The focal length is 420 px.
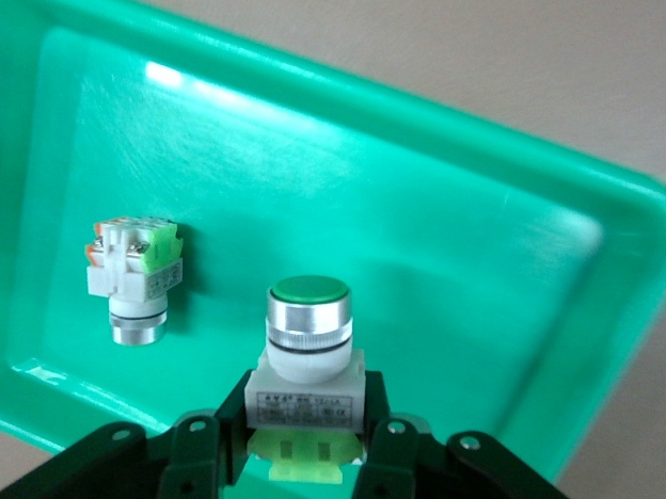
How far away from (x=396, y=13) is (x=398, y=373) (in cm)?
17.7

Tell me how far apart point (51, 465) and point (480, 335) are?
0.18m

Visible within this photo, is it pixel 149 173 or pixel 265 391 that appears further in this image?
pixel 149 173

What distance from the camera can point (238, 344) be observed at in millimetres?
235

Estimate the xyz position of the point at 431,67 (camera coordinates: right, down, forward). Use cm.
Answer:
(4.5, -8.3, 18.7)

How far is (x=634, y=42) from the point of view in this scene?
0.17 meters

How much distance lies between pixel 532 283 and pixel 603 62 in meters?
0.10

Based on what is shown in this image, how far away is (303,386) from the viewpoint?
0.13m

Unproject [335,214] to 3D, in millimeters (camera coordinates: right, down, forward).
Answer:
(1, -17, 209)

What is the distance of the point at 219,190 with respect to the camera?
21.6 cm

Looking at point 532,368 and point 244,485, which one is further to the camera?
point 244,485

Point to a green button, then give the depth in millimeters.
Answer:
[308, 322], 123 millimeters

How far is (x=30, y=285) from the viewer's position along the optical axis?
25.1 centimetres

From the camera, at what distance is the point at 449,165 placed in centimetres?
19.4

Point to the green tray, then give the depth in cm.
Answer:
(419, 207), 20.1 cm

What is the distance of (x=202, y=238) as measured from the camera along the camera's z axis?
0.736 ft

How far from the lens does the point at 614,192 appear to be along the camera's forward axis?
0.540 ft

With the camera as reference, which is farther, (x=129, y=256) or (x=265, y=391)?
(x=129, y=256)

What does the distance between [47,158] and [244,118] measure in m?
0.12
